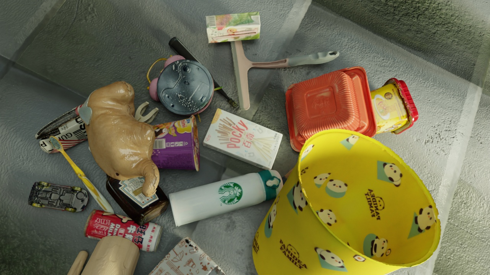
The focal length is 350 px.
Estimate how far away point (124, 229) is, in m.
0.636
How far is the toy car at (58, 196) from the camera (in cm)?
67.1
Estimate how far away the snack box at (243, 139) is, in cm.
76.2
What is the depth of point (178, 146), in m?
0.650
